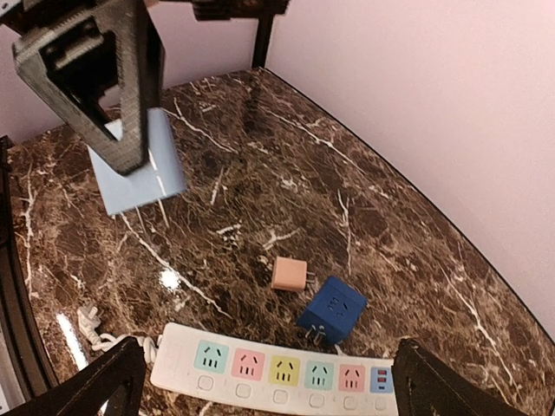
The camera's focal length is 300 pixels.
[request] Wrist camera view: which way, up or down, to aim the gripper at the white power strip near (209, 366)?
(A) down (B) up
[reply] A
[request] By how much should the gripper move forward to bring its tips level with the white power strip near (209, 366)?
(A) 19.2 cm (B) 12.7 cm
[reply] B
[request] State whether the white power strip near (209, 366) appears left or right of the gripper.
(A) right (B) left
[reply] B
